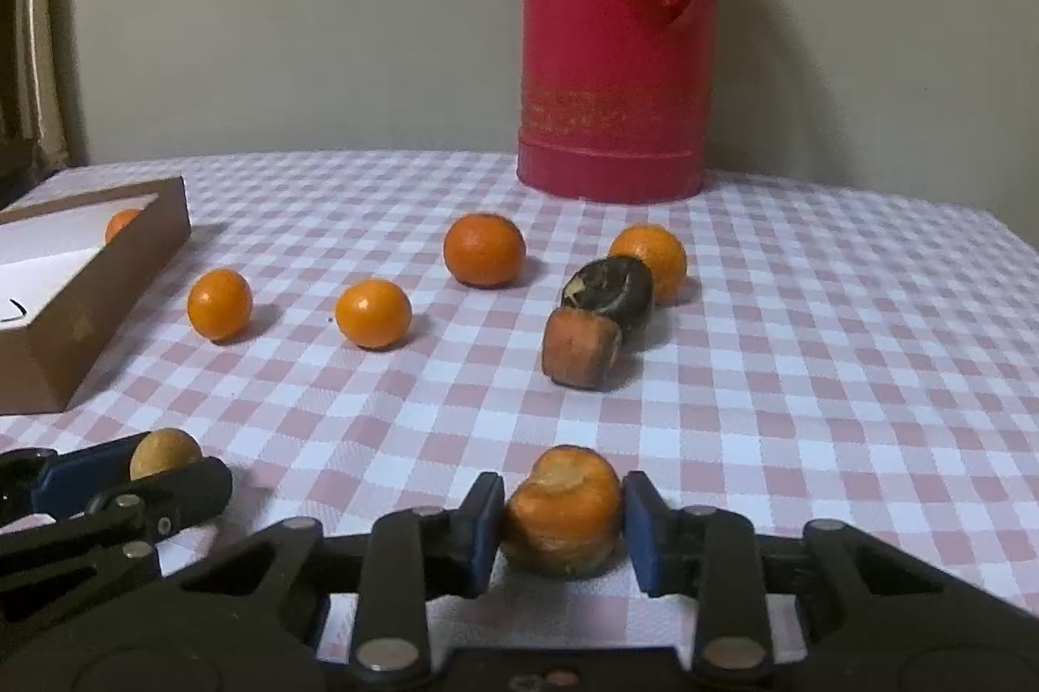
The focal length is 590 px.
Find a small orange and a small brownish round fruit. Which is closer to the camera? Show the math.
Small orange: at (373, 312), depth ≈ 23.7 cm
Small brownish round fruit: at (561, 525), depth ≈ 12.7 cm
Comparison: 12.7 < 23.7
Closer to the camera: small brownish round fruit
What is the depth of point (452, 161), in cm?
50.5
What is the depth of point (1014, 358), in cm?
25.8
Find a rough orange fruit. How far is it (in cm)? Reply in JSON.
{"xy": [219, 301], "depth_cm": 23.9}
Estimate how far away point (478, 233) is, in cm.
28.5
